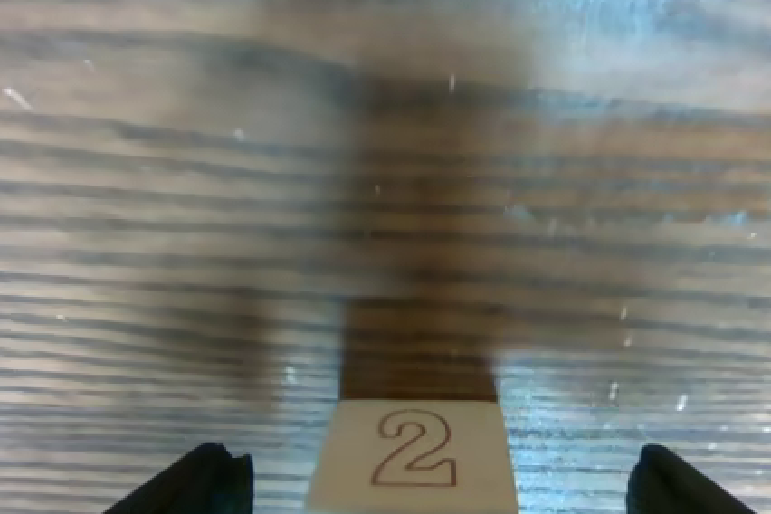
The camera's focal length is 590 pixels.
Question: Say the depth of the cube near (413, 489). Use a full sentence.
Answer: The z-distance from the camera to the cube near (413, 489) is 85 millimetres.

